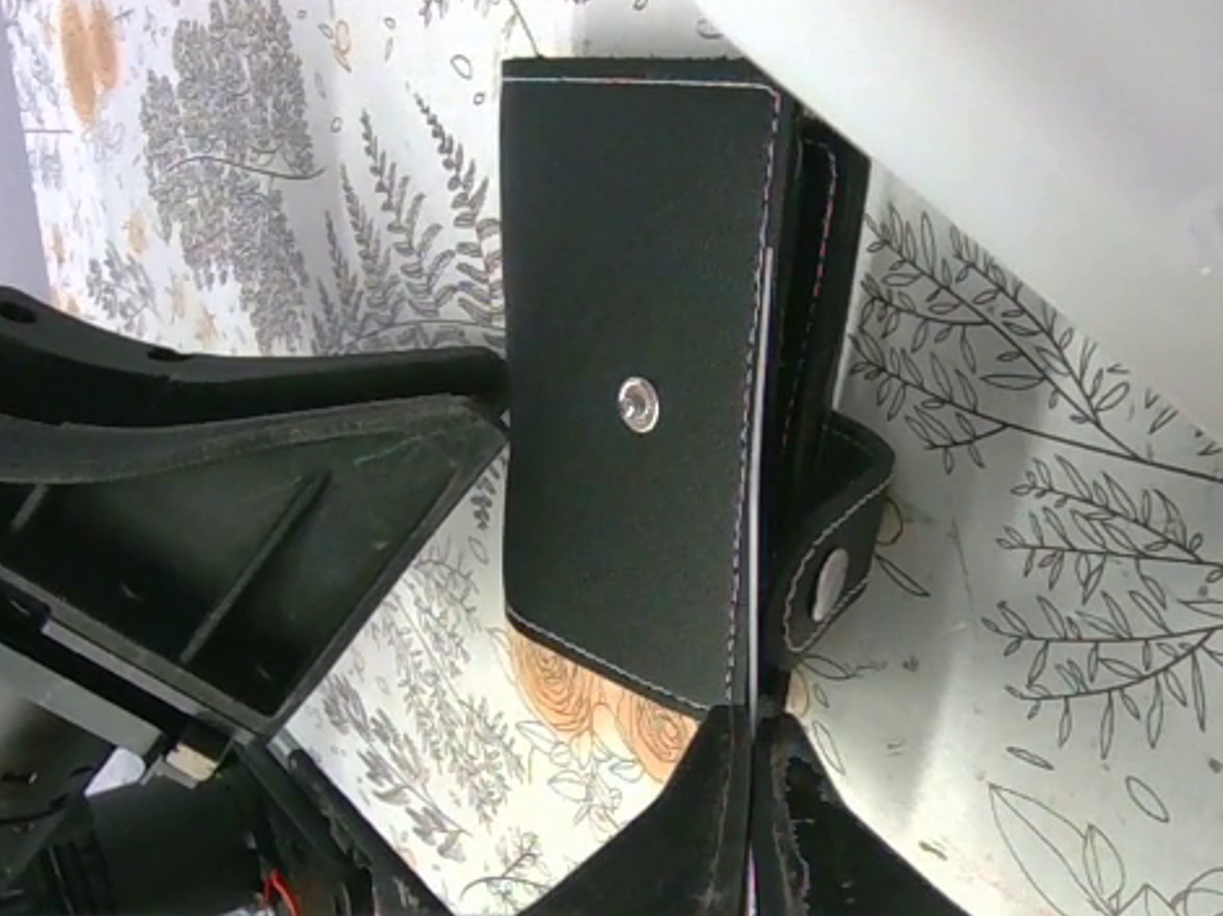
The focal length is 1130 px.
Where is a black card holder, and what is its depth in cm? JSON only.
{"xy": [680, 191], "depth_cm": 16.4}
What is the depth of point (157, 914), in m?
0.42
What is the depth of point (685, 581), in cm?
18.3
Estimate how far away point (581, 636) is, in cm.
20.7
